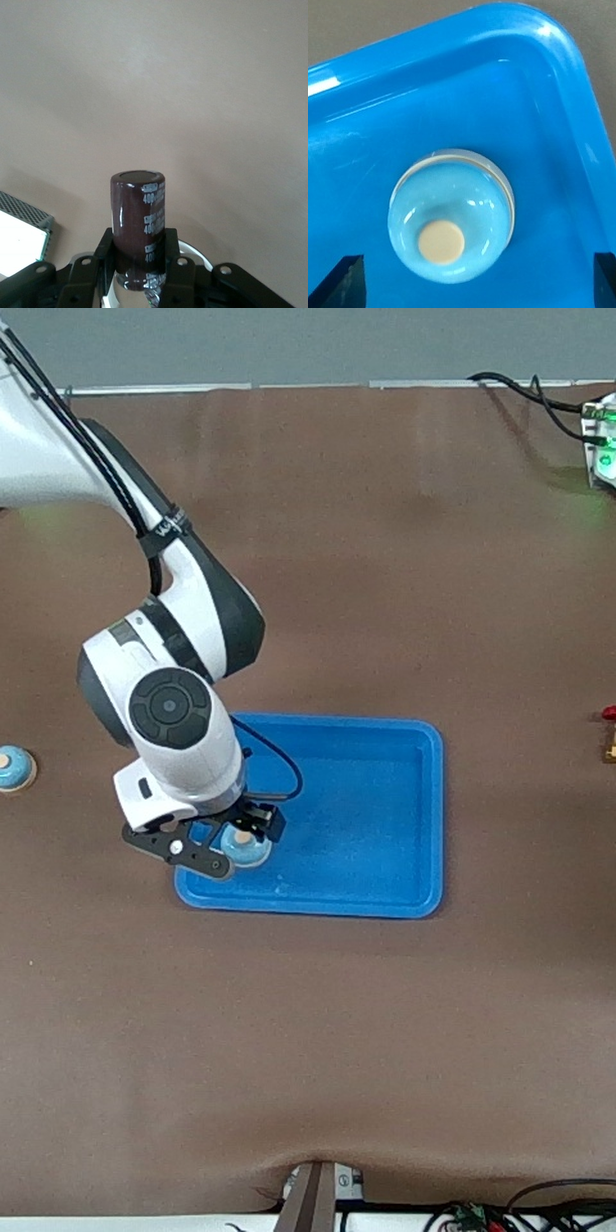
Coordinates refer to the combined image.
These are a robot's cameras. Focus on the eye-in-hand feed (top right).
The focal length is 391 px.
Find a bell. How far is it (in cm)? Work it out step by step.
Position in the image: (449, 213)
Opposite edges: (451, 149), (451, 283)
Span in the image = 283 - 149 = 134 px
Actual span ≈ 6.2 cm
Distance from the camera = focal length * actual span / span in the image = 391 * 6.2 / 134 = 18.1 cm
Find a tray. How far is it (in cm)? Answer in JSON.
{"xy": [584, 108], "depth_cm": 16.7}
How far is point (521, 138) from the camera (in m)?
0.201
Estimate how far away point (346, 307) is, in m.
0.131
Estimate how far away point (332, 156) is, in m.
0.204
